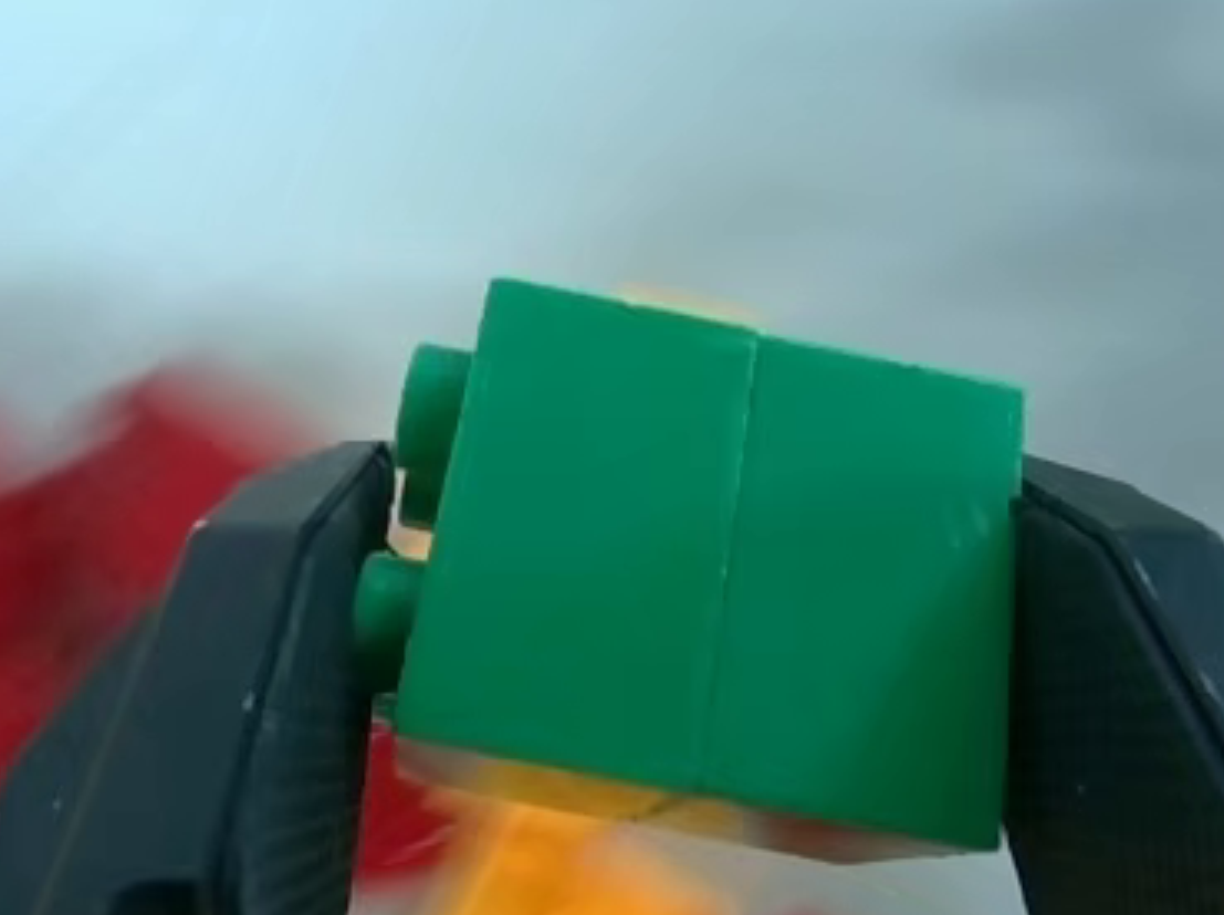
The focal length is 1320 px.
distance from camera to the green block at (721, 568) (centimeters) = 8.7
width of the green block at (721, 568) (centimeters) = 4.2
